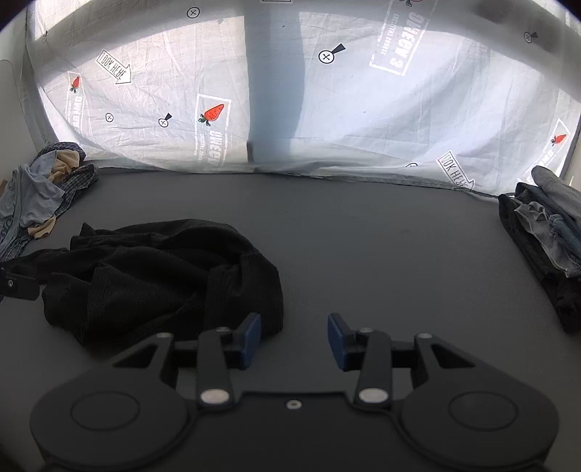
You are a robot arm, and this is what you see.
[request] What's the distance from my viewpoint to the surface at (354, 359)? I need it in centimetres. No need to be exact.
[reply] 9
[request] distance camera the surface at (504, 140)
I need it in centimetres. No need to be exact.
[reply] 46
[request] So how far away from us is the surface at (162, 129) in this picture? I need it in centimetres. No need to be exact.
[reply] 56
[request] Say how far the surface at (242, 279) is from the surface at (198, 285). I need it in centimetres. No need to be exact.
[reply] 6
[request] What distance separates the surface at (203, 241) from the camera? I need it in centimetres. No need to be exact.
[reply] 35
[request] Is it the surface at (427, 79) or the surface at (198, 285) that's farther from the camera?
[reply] surface at (427, 79)
